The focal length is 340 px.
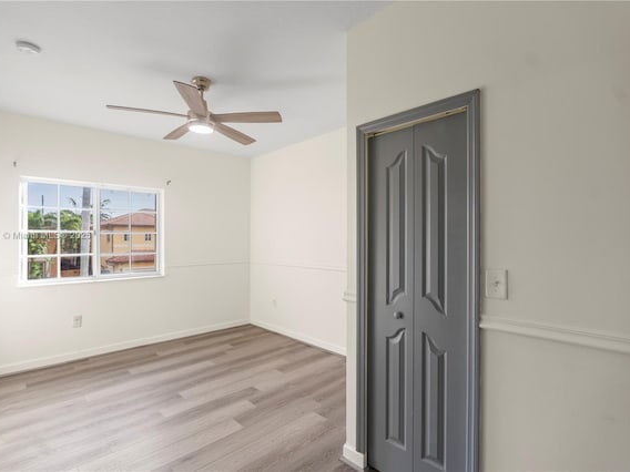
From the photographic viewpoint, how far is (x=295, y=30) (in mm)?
2104

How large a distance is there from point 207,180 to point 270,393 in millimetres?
3164

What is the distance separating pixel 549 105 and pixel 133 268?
178 inches

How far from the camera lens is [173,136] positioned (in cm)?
305

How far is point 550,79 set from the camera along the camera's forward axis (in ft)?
4.45

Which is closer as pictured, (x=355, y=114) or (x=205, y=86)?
(x=355, y=114)

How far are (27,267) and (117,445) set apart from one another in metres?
2.43

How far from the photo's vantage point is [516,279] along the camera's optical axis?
57.2 inches

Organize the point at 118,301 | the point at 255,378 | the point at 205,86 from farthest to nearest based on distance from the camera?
the point at 118,301, the point at 255,378, the point at 205,86

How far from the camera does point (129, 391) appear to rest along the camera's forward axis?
301 cm

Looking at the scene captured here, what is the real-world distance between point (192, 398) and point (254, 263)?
8.77 ft

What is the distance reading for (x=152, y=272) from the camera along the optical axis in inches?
178

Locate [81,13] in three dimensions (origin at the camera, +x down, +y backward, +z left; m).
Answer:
(-1.27, -1.89, 1.33)

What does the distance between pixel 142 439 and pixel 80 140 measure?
326cm

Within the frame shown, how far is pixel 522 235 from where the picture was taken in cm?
143

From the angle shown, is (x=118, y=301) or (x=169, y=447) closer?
(x=169, y=447)

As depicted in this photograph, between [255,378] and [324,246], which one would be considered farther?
[324,246]

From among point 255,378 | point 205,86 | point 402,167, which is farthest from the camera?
point 255,378

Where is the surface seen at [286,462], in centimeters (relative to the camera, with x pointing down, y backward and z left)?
(142, -212, 18)

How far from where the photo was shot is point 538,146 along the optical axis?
1.39m

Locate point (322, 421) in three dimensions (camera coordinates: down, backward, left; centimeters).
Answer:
(142, -259, -5)

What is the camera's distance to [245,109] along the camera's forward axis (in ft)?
11.1

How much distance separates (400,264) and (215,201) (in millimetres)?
3743
